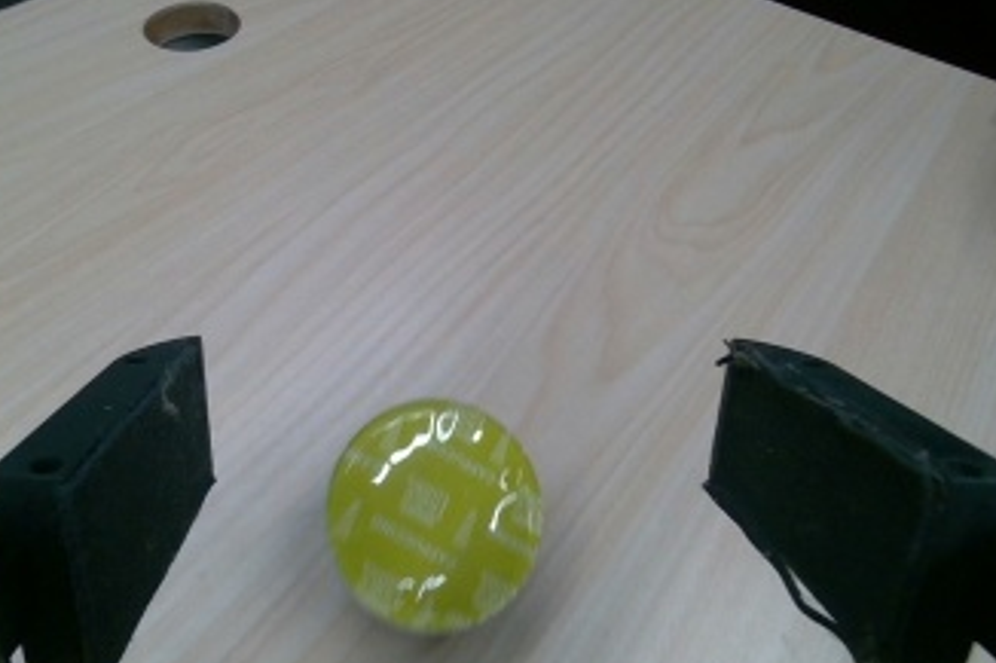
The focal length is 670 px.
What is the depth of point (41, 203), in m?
0.263
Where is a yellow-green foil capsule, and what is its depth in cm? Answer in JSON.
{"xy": [438, 514], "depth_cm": 14.6}
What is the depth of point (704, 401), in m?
0.220
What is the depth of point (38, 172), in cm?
27.4
